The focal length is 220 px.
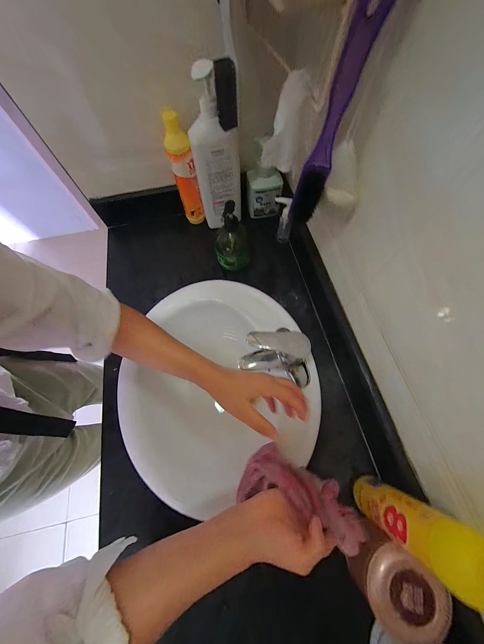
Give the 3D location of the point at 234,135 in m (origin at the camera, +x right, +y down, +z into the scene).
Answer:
(-0.015, -0.365, 0.420)

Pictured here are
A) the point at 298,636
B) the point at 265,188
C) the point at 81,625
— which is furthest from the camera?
the point at 265,188

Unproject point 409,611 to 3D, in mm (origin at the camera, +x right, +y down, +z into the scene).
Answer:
(206, 358, 265)

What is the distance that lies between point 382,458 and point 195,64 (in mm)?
774

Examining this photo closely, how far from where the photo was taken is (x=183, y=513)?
36.6cm

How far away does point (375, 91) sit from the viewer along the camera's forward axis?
0.764 feet

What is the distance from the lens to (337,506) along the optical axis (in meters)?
0.303

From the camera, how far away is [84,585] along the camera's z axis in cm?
22.5

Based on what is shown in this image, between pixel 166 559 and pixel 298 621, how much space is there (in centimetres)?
28.1

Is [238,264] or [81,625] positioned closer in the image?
[81,625]

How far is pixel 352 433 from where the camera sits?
1.357 feet

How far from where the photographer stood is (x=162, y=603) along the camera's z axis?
0.225 m

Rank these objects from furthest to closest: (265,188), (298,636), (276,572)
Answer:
(265,188), (276,572), (298,636)

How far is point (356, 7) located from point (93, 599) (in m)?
0.605

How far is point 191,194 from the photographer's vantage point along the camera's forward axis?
53.8cm

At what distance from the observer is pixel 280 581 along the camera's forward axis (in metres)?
0.391

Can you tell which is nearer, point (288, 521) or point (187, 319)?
point (288, 521)

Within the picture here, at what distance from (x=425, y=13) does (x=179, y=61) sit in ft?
1.214

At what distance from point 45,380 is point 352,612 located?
71.9 centimetres

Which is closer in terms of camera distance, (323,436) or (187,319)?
(323,436)

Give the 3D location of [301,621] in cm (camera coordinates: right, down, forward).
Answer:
(9.5, 47.6, 34.1)

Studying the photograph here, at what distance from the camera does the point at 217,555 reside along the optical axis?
9.77 inches

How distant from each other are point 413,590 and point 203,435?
0.357 metres
